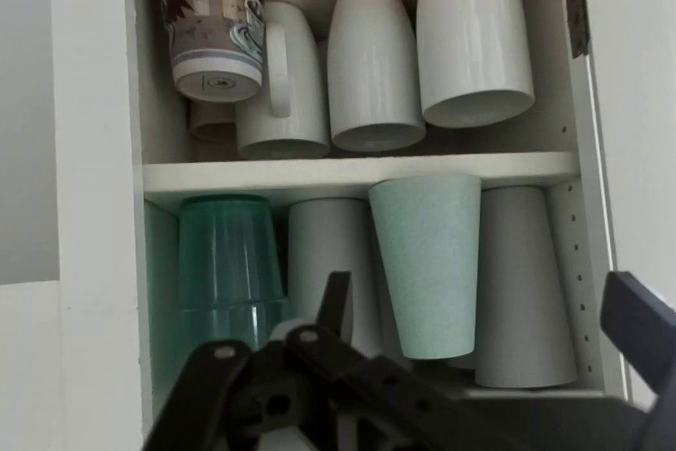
Question: How long is the light blue cup, as best you can tell (cm)? Roughly is fine.
Answer: 13

Question: Can I get the width of the light blue cup (cm)? Roughly is fine.
Answer: 7

Question: What is the distance between the camera and the tapered blue-green tumbler at (x=231, y=287) (cm)? Roughly is fine.
Answer: 33

Question: How far do you reckon the white mug at (x=477, y=86) is from the tapered blue-green tumbler at (x=231, y=287) (cm)? Roughly is fine.
Answer: 24

